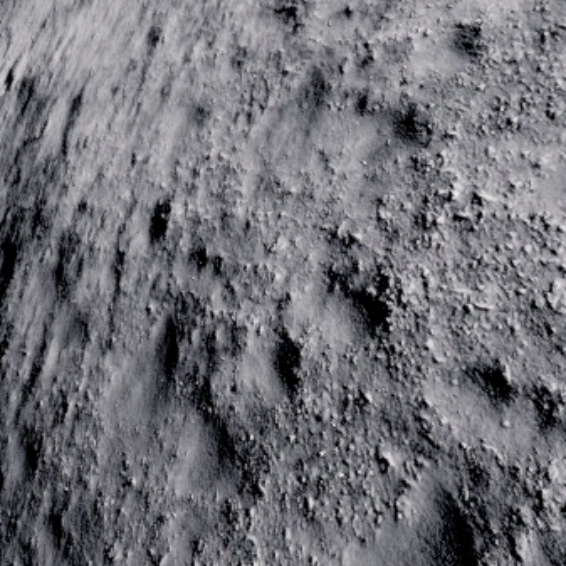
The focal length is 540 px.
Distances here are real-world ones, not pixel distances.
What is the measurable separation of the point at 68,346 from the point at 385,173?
571 cm

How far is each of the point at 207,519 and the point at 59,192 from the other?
8238 millimetres

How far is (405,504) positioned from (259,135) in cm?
528

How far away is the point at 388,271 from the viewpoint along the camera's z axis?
5.57 m

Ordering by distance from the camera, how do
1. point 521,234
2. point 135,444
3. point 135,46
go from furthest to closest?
1. point 135,46
2. point 135,444
3. point 521,234

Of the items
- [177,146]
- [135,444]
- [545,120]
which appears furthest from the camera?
[177,146]

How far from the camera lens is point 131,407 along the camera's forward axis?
6996mm

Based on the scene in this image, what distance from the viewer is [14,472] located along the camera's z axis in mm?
8074

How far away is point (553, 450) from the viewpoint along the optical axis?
4174 millimetres

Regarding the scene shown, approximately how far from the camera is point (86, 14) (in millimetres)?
15790

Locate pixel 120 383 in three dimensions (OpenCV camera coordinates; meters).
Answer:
(-2.33, 1.42, 7.34)

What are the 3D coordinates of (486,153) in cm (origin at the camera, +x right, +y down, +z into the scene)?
(192, -126, 555)

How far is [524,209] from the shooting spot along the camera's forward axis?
5.08 m

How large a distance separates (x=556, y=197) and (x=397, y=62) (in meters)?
2.87

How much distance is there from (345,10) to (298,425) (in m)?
5.97

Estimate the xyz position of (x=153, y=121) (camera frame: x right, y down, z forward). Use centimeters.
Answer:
(-253, -310, 999)

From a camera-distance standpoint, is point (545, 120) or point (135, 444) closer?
point (545, 120)

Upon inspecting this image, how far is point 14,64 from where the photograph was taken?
18684 mm

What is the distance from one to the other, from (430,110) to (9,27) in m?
22.9

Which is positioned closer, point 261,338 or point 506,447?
point 506,447

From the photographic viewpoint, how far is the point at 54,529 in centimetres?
698

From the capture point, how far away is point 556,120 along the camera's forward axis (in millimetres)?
5288

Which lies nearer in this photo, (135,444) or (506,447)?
(506,447)
